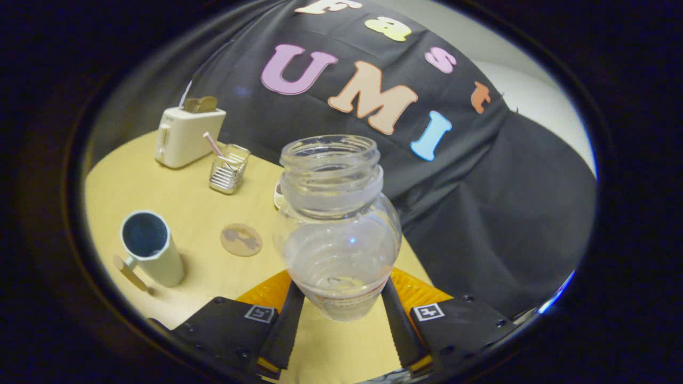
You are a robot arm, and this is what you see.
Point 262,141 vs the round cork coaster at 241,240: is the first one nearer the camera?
No
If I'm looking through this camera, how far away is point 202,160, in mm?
Close to 379 mm.
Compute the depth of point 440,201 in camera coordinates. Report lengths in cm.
The depth is 92.4 cm.
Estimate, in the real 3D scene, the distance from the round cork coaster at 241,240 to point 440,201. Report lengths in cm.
I get 99.1 cm.
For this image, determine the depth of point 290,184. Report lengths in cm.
The depth is 6.9 cm.
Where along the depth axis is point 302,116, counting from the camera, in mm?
Maybe 662 mm.
